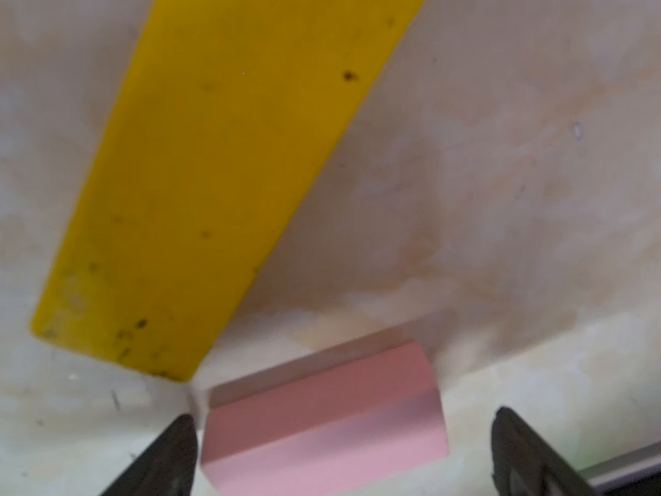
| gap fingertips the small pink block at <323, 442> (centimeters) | 0.5 |
